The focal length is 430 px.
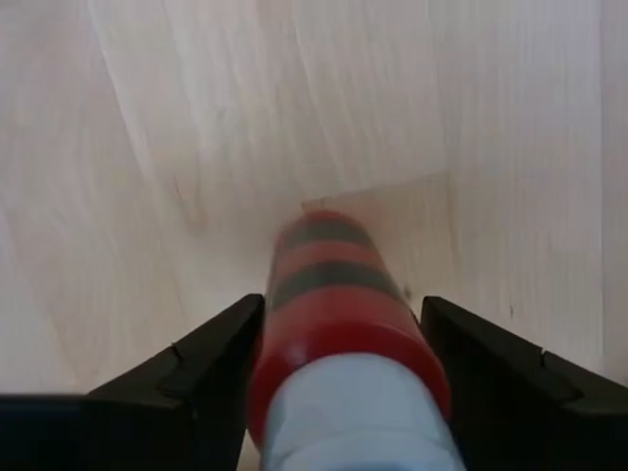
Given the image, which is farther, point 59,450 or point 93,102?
point 93,102

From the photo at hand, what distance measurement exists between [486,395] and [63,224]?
0.424 ft

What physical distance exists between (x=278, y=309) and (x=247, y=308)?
0.016m

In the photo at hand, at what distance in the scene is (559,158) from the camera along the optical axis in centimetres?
13.4

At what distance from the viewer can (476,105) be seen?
12.8 centimetres

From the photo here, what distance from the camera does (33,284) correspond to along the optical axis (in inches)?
5.44

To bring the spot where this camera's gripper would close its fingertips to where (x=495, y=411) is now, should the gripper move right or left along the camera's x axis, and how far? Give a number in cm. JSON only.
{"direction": "right", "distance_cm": 2.4}

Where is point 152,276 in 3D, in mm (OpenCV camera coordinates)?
(-54, 14, 139)

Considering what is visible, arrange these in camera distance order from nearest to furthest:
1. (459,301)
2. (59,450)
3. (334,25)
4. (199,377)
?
1. (59,450)
2. (199,377)
3. (334,25)
4. (459,301)

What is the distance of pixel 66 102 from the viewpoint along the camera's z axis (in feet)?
0.405

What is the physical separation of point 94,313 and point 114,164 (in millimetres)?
52

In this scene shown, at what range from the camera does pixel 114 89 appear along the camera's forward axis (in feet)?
0.403

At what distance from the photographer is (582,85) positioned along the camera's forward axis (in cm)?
12.8

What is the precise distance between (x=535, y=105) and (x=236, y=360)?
0.376 feet

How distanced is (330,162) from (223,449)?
0.283ft

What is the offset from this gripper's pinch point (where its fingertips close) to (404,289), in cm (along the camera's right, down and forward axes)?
(2.3, -0.2, 3.4)

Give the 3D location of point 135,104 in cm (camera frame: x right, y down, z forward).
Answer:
(-5.3, -3.9, 12.4)

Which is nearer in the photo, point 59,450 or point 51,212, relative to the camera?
point 59,450

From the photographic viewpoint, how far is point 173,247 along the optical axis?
137mm

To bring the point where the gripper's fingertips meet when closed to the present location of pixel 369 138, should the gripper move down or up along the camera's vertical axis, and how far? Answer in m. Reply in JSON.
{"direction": "up", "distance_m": 0.050}

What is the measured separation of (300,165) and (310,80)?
0.025 meters

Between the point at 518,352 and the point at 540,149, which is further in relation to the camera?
the point at 540,149

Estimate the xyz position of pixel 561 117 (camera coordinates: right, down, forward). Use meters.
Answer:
(0.075, -0.036, 0.130)

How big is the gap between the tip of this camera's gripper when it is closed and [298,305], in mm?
36

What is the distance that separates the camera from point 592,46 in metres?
0.125

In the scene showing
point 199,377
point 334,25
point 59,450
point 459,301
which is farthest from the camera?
point 459,301

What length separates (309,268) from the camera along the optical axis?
0.091 m
